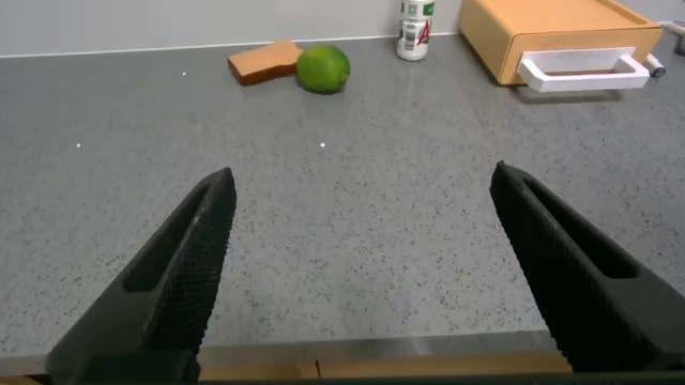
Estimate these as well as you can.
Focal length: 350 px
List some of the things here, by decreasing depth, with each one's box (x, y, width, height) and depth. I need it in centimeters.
- brown sponge: [227, 42, 75, 44], 54.8 cm
- white can: [397, 0, 38, 61], 52.2 cm
- white cylindrical object: [643, 53, 23, 25], 50.3 cm
- green lime: [296, 45, 54, 48], 47.6 cm
- wooden box with handle: [460, 0, 201, 92], 45.5 cm

